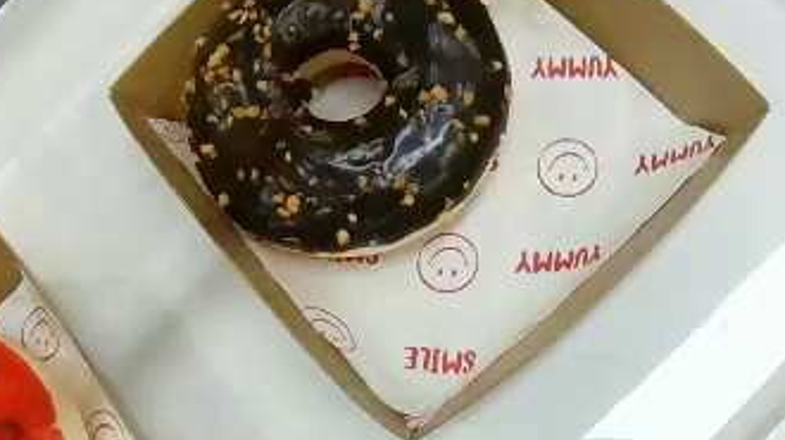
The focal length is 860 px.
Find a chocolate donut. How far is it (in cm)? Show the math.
Position in the image: (312, 184)
Opposite edges: (189, 122), (507, 77)
Apparent size = sqrt((507 - 189)^2 + (122 - 77)^2) = 321 px
Physical size: about 8.8 cm
Distance = focal length * physical size / apparent size = 860 * 8.8 / 321 = 23.6 cm
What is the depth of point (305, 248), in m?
0.23
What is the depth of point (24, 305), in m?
0.26
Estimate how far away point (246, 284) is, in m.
0.25
